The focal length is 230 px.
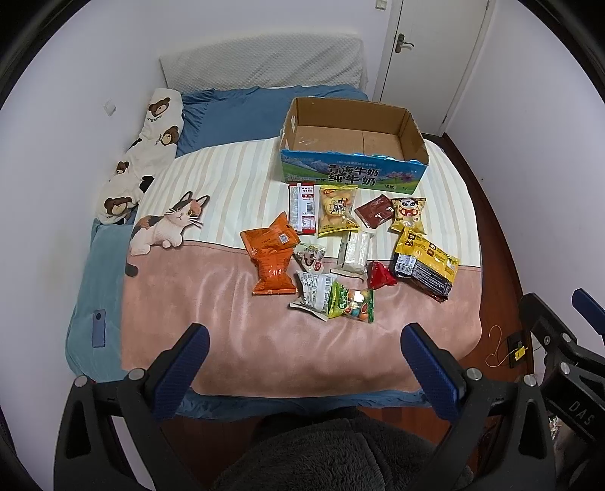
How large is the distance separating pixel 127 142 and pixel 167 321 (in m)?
1.138

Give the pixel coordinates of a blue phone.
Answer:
(98,328)

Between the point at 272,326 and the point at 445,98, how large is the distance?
7.295 ft

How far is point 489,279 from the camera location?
4.064 ft

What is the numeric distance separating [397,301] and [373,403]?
1.280ft

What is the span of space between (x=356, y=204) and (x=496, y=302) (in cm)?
146.5

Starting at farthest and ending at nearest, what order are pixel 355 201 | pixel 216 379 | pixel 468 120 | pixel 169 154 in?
pixel 468 120, pixel 169 154, pixel 355 201, pixel 216 379

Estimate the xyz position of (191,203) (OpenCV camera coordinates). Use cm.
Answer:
(-26.2, -12.4, 49.3)

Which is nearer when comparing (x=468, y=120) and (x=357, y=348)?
(x=357, y=348)

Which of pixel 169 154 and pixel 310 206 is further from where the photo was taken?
pixel 169 154

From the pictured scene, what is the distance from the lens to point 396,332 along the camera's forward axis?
0.417m

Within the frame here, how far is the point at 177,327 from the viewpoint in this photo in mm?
399

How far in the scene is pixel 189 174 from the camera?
531mm

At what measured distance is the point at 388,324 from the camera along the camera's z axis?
42.3 cm

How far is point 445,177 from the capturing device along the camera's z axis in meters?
0.526

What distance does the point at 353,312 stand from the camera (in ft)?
1.400

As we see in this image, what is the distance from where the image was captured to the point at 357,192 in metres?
0.521

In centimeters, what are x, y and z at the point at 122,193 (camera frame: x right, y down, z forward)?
(-82.1, -28.6, 79.4)
